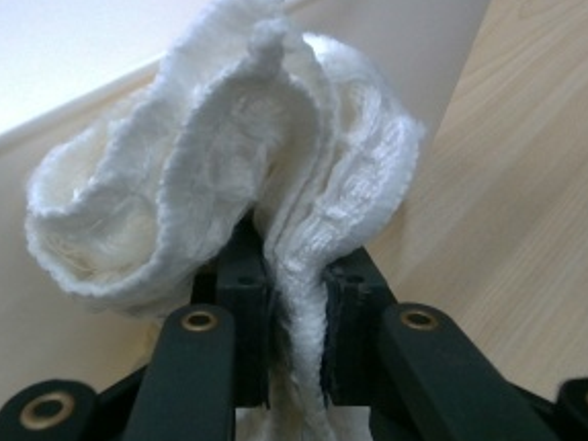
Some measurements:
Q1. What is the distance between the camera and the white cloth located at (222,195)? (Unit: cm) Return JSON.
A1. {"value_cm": 8.8}

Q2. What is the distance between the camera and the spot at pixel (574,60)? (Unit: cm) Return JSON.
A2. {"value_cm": 30.5}

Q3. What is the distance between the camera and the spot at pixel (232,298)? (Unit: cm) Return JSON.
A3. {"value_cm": 7.8}

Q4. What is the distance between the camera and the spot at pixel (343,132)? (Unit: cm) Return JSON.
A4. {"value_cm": 8.7}

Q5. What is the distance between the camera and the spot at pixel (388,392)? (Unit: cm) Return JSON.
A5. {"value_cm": 7.3}

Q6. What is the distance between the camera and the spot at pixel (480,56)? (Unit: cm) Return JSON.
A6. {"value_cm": 31.2}

